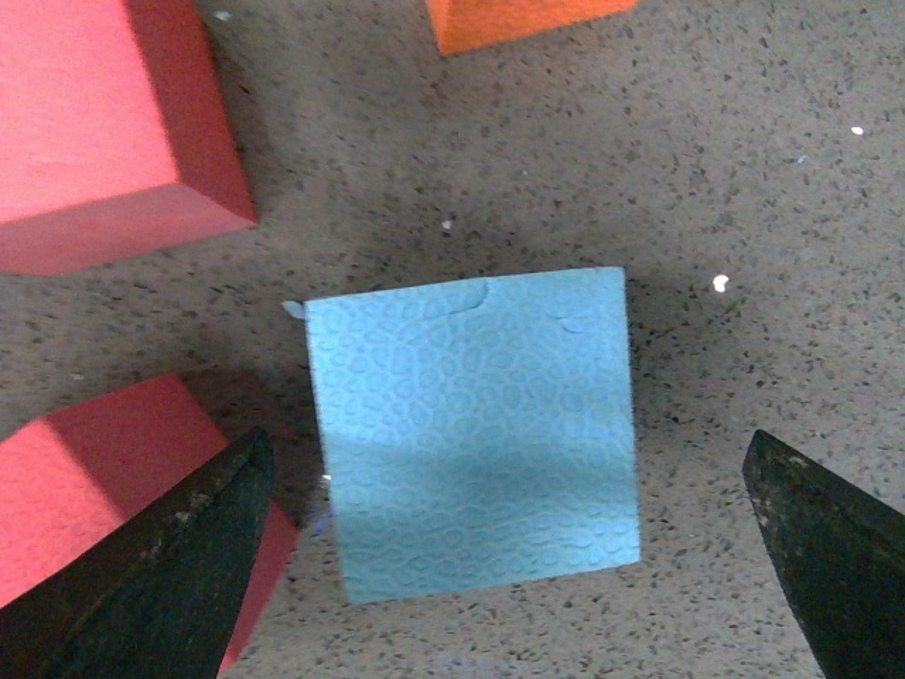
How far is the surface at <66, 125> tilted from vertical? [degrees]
89

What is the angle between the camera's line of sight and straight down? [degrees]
7

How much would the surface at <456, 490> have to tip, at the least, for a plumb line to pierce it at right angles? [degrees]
1

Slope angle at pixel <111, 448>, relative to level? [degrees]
83

